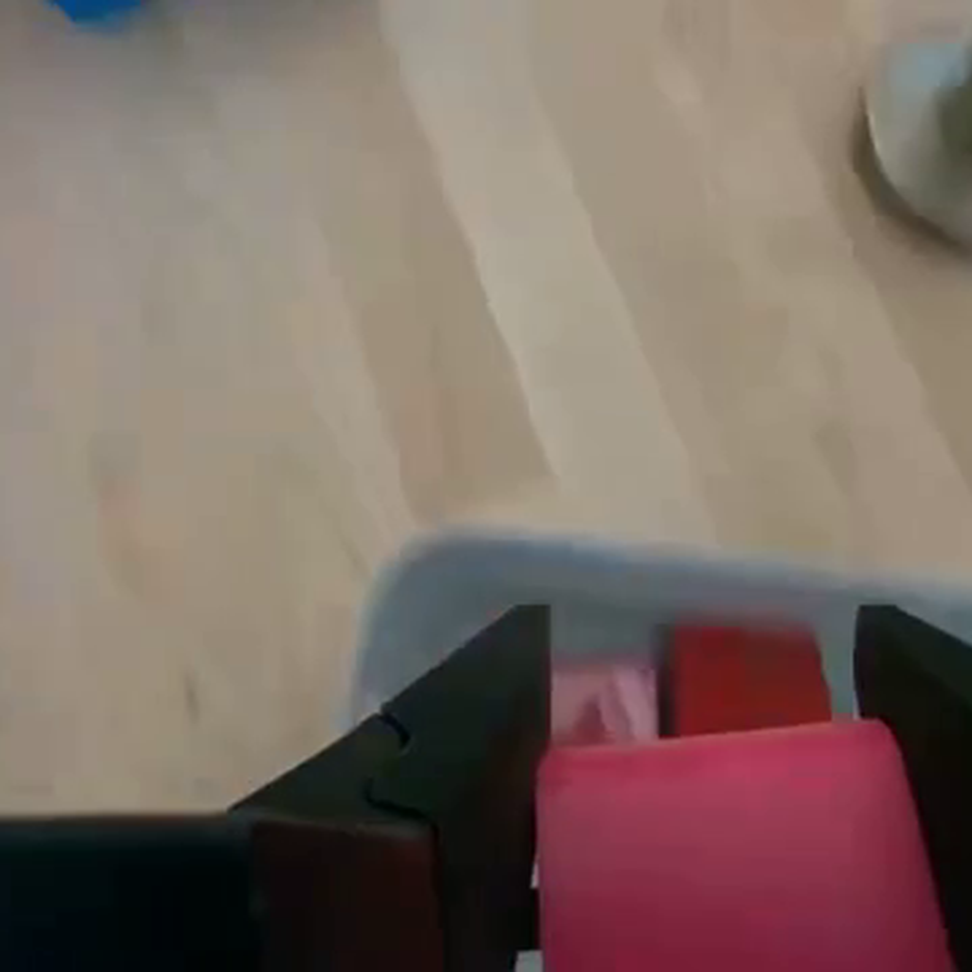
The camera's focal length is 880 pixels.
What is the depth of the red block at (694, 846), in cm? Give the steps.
Real size ~ 3.8 cm
Edge pixels: (538, 846), (924, 846)
Size in pixels = 924 - 538 = 386 px
Distance from the camera = focal length * real size / size in pixels = 880 * 3.8 / 386 = 8.7 cm
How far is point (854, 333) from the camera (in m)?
0.336
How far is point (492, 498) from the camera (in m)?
0.300
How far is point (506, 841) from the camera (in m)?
0.079
